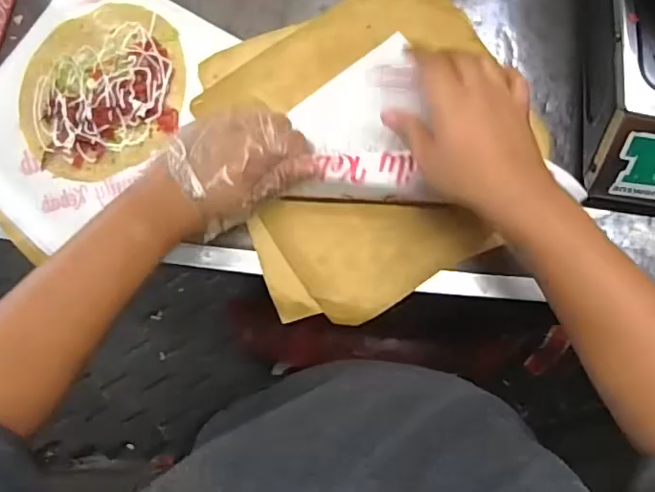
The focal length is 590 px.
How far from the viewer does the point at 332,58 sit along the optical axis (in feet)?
1.661

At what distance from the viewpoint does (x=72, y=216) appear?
1.682 ft

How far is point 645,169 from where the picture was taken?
0.410 m

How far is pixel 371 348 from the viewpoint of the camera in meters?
0.932

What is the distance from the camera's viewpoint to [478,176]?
37.2 centimetres

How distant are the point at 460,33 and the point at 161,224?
29.5cm

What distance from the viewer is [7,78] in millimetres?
517

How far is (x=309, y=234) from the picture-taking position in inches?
19.31

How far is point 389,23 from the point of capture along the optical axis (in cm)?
50.1

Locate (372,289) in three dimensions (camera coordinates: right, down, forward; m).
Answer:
(0.037, 0.036, 0.484)

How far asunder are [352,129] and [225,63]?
0.128 meters

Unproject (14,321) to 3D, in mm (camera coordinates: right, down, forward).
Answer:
(-216, 55, 365)

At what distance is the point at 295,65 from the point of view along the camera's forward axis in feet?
1.649

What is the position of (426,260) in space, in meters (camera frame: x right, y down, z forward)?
(0.081, 0.012, 0.480)
